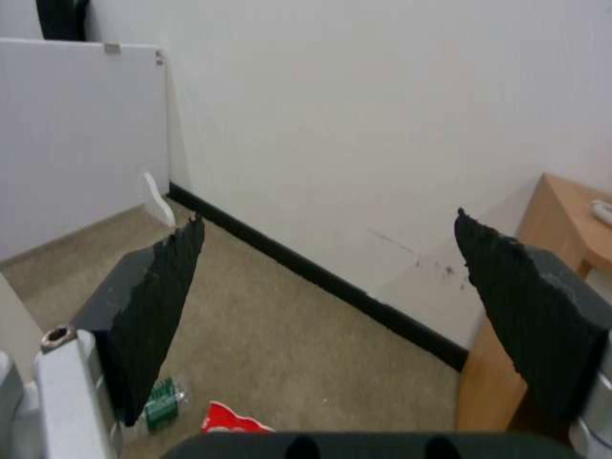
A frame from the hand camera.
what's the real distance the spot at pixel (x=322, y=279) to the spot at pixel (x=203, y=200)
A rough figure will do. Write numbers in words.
fifty-one centimetres

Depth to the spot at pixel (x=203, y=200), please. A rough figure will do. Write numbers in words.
one hundred sixteen centimetres

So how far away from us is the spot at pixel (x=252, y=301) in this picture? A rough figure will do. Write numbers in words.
eighty-nine centimetres

